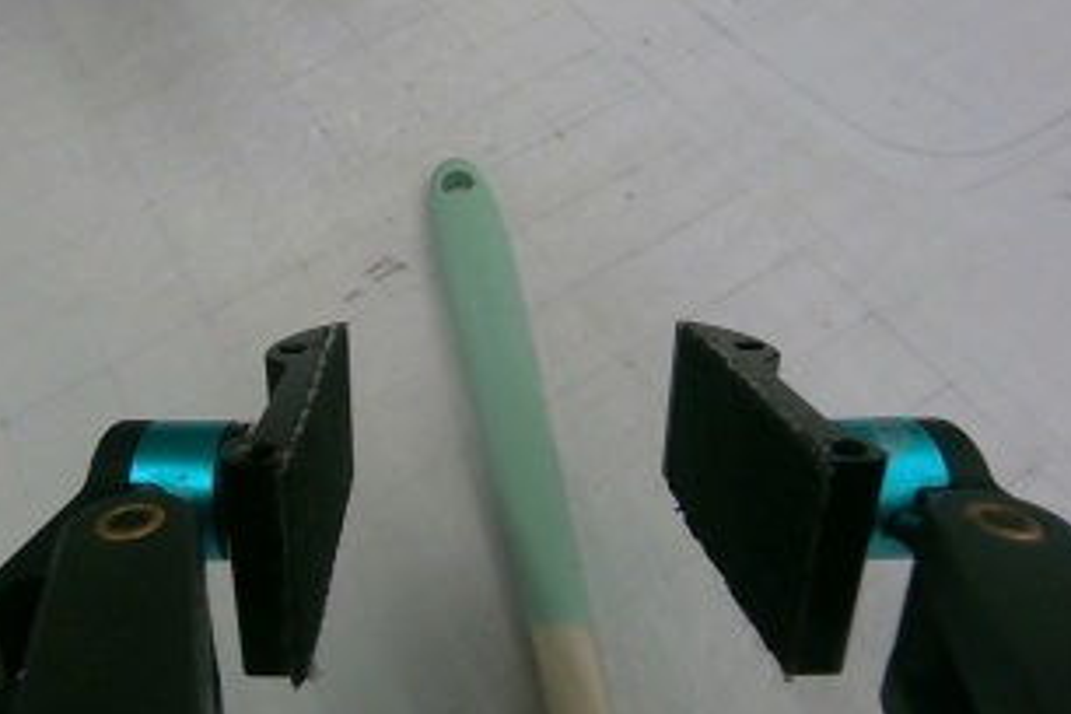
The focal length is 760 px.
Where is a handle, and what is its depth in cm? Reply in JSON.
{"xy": [498, 372], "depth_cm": 15.5}
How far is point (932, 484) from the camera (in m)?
0.073
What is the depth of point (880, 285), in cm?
15.8
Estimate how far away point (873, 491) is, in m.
0.069
